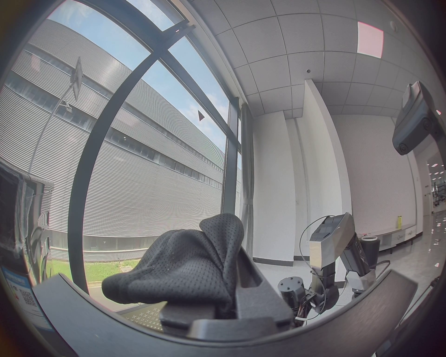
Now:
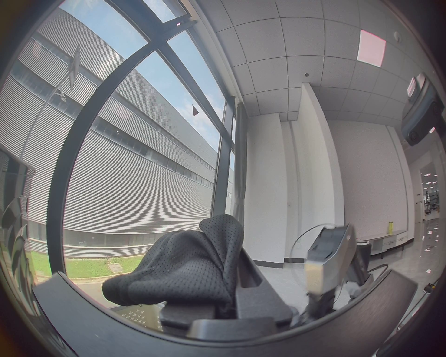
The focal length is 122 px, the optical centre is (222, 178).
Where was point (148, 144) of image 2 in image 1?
[155, 148]
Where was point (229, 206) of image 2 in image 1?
[239, 206]
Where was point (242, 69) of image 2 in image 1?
[244, 69]
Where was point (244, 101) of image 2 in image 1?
[247, 101]
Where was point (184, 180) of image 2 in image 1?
[193, 182]
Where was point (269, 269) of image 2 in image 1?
[279, 268]
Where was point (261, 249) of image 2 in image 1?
[271, 247]
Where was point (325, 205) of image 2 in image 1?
[333, 202]
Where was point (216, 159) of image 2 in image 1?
[223, 159]
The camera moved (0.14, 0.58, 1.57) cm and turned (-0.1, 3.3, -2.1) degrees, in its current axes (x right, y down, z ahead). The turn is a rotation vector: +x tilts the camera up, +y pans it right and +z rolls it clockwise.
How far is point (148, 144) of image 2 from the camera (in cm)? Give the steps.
Match in image 1: (155, 148)
Lens distortion: too large to triangulate
Estimated depth ≈ 70.9 cm
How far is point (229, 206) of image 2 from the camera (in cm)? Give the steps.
Match in image 1: (239, 206)
Lens distortion: small
Without the rotation = (239, 206) rotated by (0.1, -3.3, 2.1) degrees = (231, 206)
Disparity in x = 231 - 229 = 2 px, too small to triangulate
Estimated depth ≈ 178.4 cm
